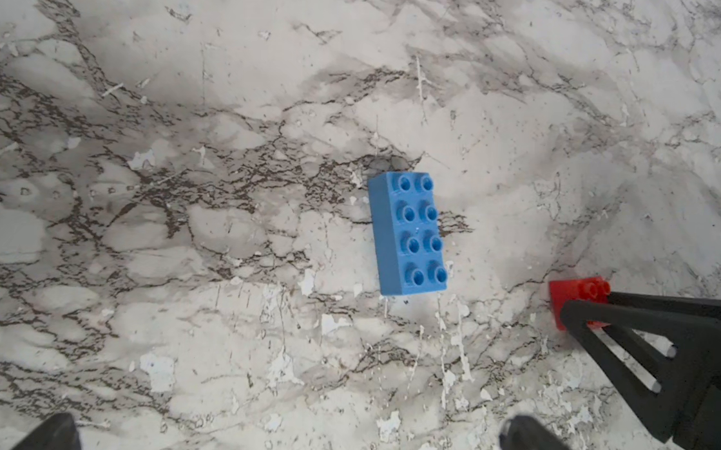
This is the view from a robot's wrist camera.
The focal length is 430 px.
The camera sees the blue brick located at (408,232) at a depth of 0.25 meters.
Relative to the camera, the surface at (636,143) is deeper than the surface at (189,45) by 0.23 meters.
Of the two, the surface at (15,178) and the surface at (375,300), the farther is the surface at (375,300).
